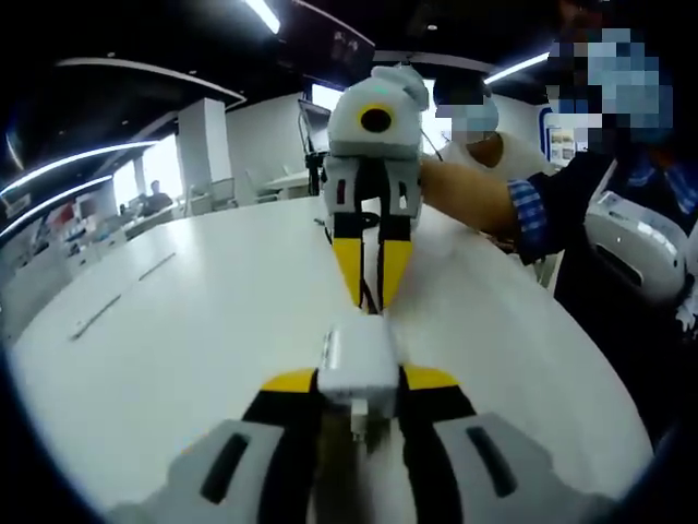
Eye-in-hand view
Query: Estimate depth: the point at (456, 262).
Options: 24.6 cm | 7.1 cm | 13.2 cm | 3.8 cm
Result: 24.6 cm
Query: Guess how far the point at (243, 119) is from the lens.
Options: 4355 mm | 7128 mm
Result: 4355 mm
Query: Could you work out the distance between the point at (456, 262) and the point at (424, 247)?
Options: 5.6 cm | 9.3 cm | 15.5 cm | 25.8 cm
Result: 5.6 cm
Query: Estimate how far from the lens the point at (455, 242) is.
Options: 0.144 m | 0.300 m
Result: 0.300 m
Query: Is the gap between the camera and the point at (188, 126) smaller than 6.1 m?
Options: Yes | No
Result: Yes
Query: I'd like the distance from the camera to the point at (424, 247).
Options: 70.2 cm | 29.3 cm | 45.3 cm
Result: 29.3 cm
